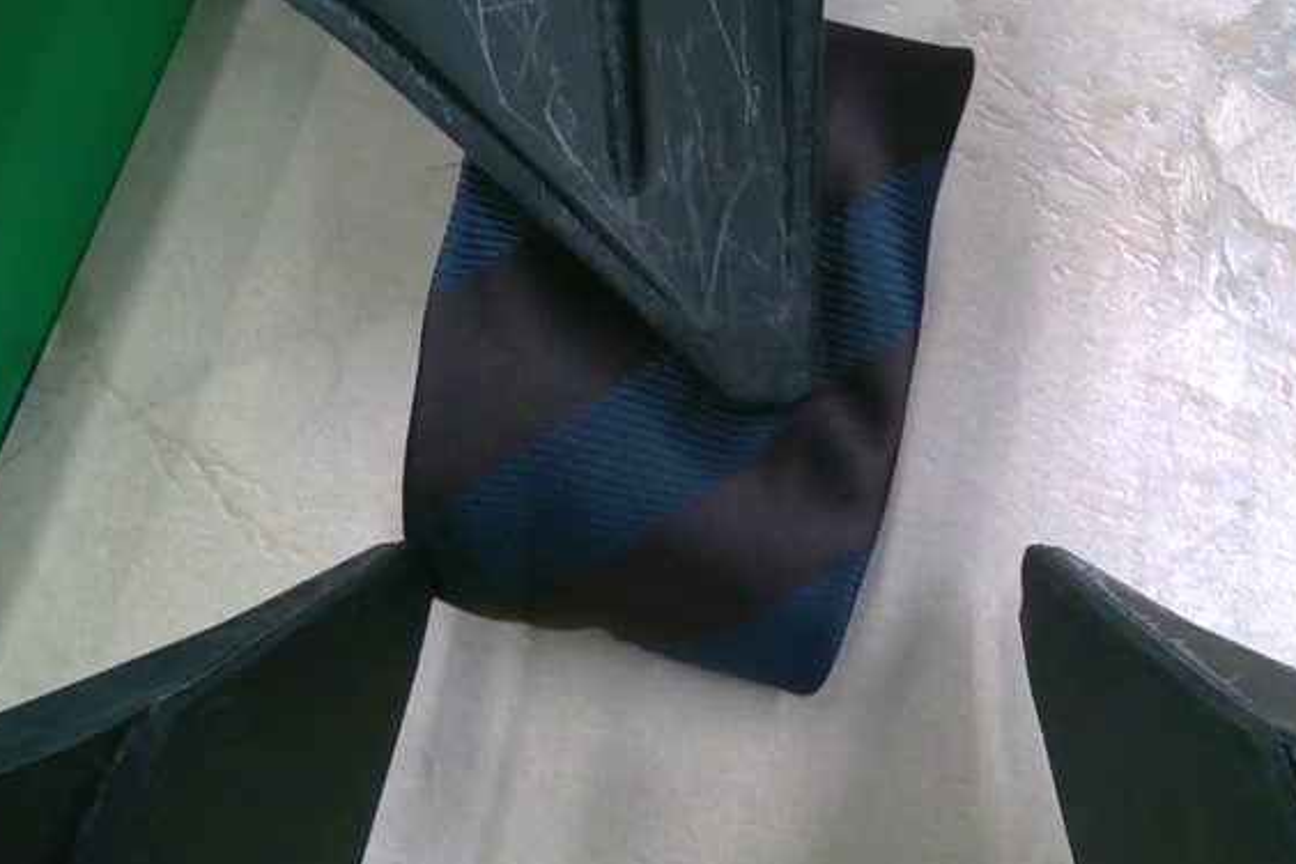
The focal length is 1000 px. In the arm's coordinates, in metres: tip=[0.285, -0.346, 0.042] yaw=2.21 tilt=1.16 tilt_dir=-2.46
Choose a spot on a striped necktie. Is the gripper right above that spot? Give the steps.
Striped necktie: pixel (644, 511)
Where the gripper would land: (720, 569)
Error right in the picture ≈ -0.007 m
Error up in the picture ≈ 0.004 m
Picture right, in the arm's axes = (cos(yaw), sin(yaw)) = (cos(2.21), sin(2.21)) = (-0.597, 0.803)
Picture up, in the arm's axes = (-sin(yaw), cos(yaw)) = (-0.803, -0.597)
Move = error right * picture right + error up * picture up = -0.007 * (-0.597, 0.803) + 0.004 * (-0.803, -0.597) = (0.001, -0.008) m
Goal = tip + move = (0.285, -0.346) + (0.001, -0.008) = (0.286, -0.354) m
Distance to move = sqrt(0.001^2 + (-0.008)^2) = 0.008 m
Lined up (within 0.02 m)? 0.008 < 0.02, so yes
